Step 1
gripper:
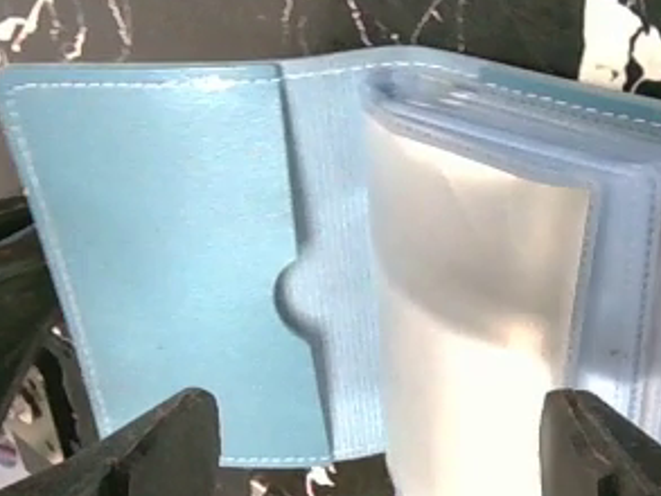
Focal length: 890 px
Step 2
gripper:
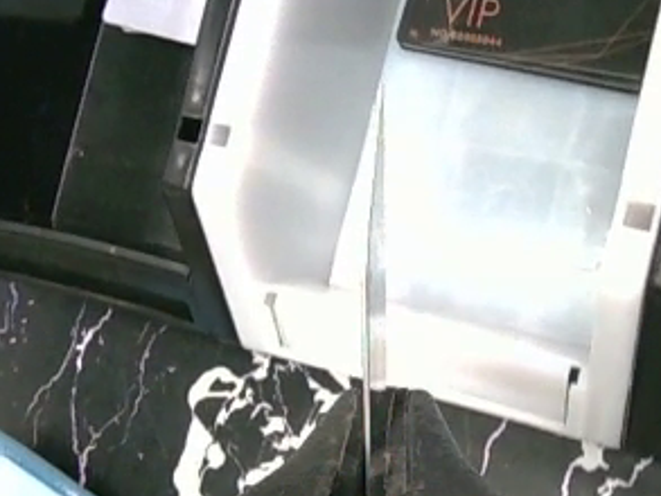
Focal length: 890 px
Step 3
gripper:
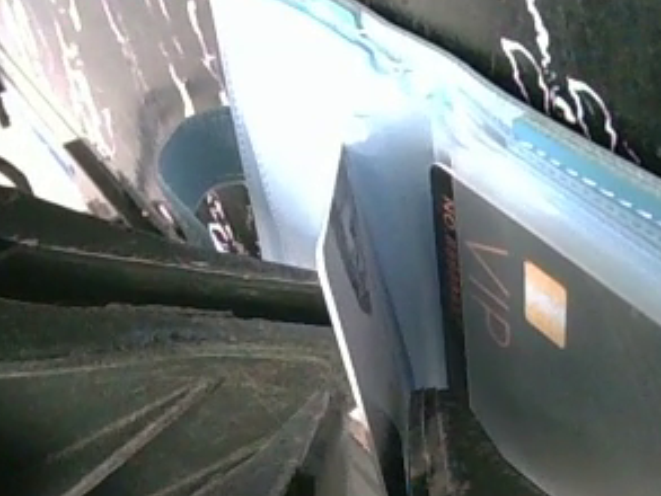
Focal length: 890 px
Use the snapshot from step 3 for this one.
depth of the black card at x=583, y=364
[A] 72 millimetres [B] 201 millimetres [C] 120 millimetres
[C] 120 millimetres
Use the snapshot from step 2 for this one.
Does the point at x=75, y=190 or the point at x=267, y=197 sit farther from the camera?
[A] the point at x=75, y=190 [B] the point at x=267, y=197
[A] the point at x=75, y=190
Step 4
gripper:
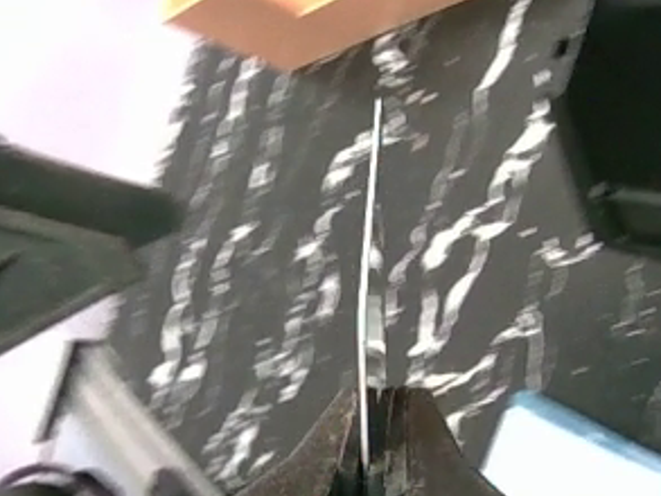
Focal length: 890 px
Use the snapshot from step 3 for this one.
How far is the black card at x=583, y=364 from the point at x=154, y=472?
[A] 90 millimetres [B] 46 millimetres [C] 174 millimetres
[A] 90 millimetres
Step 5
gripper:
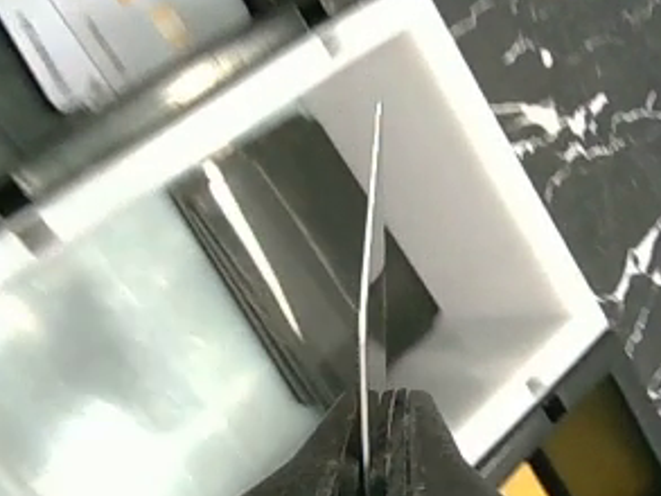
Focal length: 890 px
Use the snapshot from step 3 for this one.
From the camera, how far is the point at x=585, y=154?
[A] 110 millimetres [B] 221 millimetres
[A] 110 millimetres
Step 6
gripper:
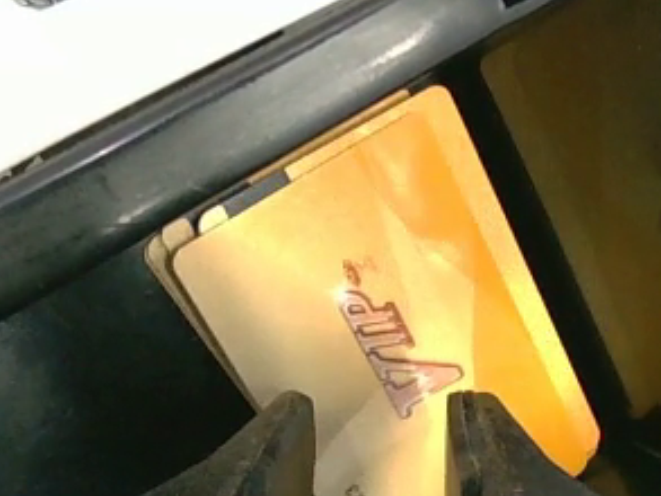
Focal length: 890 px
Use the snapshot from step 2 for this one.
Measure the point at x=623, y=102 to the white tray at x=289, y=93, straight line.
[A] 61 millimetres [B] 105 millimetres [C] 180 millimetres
[B] 105 millimetres
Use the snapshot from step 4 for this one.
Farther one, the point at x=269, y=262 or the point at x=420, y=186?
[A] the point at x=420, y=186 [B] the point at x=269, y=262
[B] the point at x=269, y=262
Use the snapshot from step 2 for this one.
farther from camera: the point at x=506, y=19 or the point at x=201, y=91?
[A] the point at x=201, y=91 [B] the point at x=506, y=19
[B] the point at x=506, y=19
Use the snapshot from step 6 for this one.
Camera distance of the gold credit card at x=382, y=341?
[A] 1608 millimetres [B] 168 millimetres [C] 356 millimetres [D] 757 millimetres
[B] 168 millimetres
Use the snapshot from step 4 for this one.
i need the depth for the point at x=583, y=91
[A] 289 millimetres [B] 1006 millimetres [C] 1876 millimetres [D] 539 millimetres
[A] 289 millimetres
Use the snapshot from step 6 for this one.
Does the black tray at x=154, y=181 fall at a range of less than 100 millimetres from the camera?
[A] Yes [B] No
[A] Yes
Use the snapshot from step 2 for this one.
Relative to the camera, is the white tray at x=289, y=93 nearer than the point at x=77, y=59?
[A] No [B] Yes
[B] Yes
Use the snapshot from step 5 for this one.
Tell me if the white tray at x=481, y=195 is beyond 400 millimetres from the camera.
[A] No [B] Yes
[A] No
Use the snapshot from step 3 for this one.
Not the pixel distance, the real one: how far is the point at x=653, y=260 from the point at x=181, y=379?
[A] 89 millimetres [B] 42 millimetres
[A] 89 millimetres
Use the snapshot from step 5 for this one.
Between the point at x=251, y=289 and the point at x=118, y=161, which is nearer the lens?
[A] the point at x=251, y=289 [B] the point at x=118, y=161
[B] the point at x=118, y=161
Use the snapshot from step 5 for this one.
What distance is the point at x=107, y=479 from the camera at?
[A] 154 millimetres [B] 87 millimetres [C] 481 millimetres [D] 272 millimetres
[D] 272 millimetres
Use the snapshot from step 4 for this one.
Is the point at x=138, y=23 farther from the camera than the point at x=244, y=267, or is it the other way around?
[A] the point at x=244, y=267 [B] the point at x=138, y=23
[B] the point at x=138, y=23
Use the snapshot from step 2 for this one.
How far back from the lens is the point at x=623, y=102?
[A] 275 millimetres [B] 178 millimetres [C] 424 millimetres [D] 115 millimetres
[A] 275 millimetres
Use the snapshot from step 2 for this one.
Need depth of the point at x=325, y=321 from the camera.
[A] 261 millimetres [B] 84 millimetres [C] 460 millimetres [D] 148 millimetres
[A] 261 millimetres
